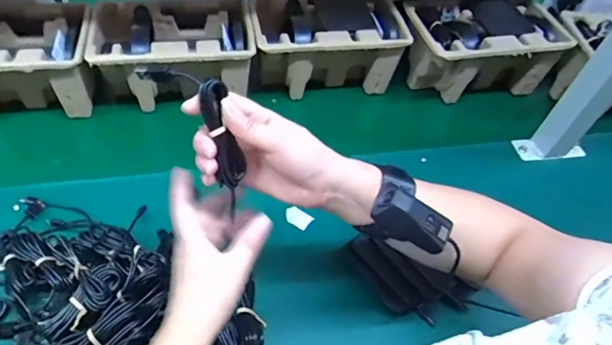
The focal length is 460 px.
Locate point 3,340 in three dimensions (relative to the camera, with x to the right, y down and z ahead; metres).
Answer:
(-0.307, 0.171, 0.437)

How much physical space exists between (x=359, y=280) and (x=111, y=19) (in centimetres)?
50.2

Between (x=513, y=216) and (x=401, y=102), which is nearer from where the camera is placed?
(x=513, y=216)

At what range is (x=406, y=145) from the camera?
79.9 centimetres

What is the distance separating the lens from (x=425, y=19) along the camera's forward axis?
2.338ft

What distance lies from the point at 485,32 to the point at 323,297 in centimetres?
48.2

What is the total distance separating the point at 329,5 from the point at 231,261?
1.518 ft

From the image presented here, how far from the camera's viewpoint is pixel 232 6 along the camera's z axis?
67.5 centimetres

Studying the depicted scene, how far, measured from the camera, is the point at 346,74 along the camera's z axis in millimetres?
755

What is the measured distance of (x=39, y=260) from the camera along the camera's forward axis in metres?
0.44

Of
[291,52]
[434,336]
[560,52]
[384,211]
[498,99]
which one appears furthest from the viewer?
[498,99]

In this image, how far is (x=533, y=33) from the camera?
2.300 ft

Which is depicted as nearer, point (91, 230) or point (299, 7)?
point (91, 230)

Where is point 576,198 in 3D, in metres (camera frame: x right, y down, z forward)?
(0.437, 0.043, 0.783)

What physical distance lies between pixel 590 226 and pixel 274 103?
57.8cm

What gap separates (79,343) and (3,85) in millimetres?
393

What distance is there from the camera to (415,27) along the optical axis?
2.282ft

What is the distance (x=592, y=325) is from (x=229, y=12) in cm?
58.1

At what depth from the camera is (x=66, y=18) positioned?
2.071ft

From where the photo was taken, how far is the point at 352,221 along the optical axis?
1.354 ft

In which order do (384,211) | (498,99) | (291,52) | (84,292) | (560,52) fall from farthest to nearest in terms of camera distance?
1. (498,99)
2. (560,52)
3. (291,52)
4. (84,292)
5. (384,211)

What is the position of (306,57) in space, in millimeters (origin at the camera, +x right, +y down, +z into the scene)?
(-1, -164, 658)

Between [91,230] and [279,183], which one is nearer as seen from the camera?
[279,183]
